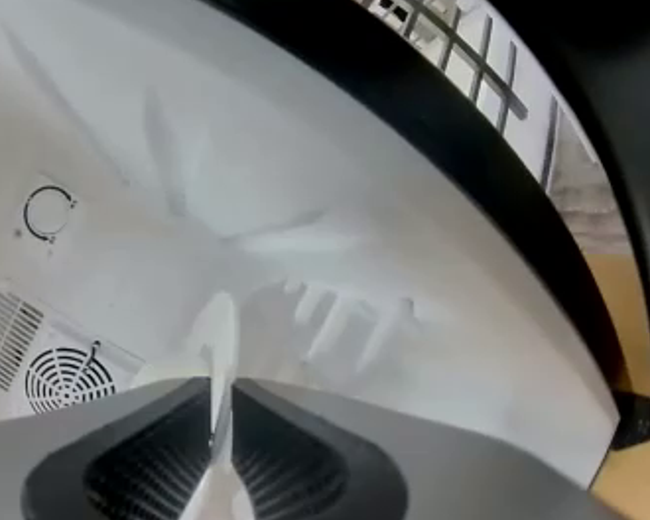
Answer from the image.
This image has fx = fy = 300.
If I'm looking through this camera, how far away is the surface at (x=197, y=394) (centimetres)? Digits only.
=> 8.9
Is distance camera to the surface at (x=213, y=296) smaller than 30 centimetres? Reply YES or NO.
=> YES
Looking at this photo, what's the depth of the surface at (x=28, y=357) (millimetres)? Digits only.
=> 157
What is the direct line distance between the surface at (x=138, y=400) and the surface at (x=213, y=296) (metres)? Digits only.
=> 0.158
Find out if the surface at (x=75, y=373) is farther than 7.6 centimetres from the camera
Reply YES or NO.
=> YES
